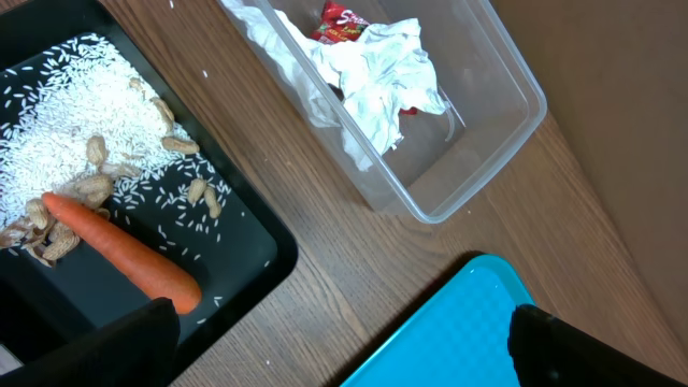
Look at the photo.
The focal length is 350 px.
Poking the carrot so it moves toward the image's vertical centre line: left or right side? -> Left
Looking at a transparency of this image from the side where it reads correctly, is the carrot to the right or left? -> Left
Would tapping the black tray at pixel [70, 299] from the left move it closer to the middle of the image? -> Yes
